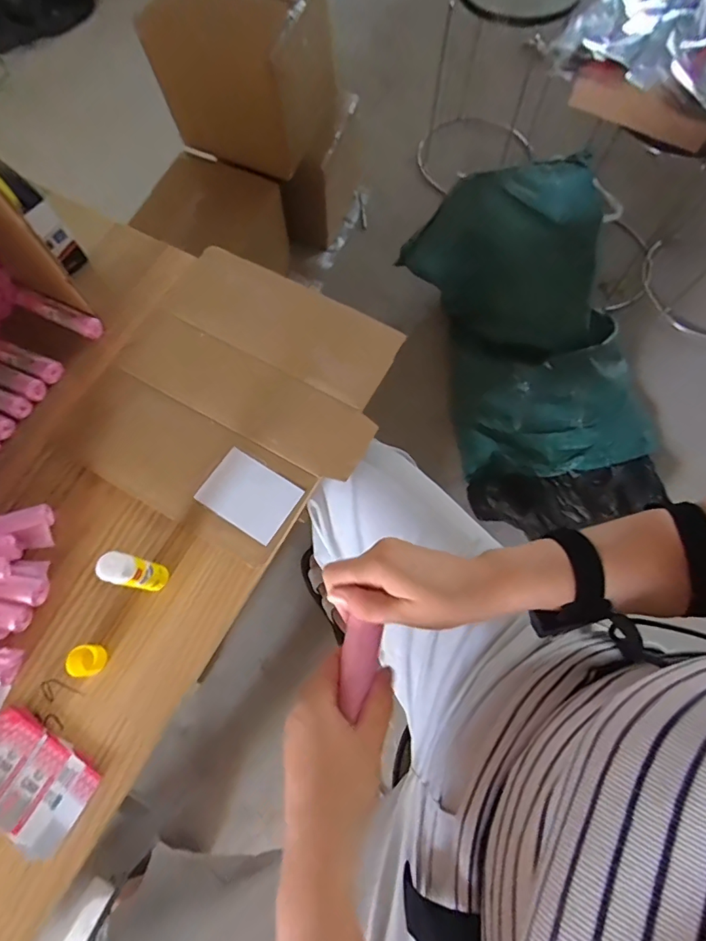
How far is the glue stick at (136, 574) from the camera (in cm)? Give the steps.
Edges: (95, 564), (168, 579)
Real size ~ 7.8 cm
Size in the image = sqrt((168 - 95)**2 + (579 - 564)**2) = 75 px
Focal length ~ 470 px
Depth = focal length * real size / size in the image = 470 * 7.8 / 75 = 48.9 cm
